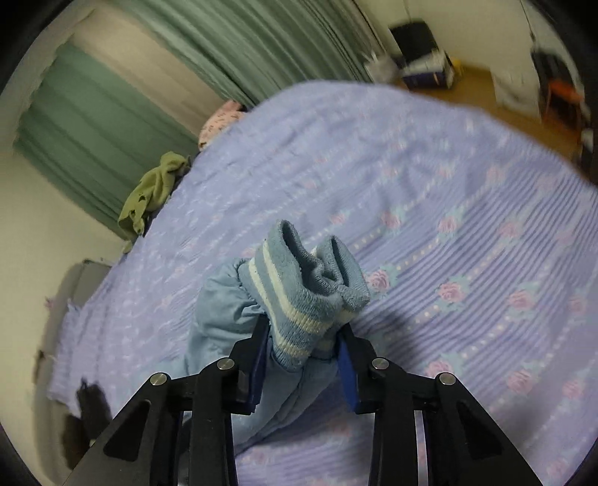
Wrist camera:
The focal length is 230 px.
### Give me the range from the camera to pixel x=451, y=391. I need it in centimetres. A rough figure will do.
5

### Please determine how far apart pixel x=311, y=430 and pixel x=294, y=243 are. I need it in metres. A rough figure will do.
0.14

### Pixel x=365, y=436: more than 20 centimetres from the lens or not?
No.

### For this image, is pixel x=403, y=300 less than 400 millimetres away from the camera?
Yes.

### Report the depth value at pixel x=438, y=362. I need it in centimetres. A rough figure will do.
12

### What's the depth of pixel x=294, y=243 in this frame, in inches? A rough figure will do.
4

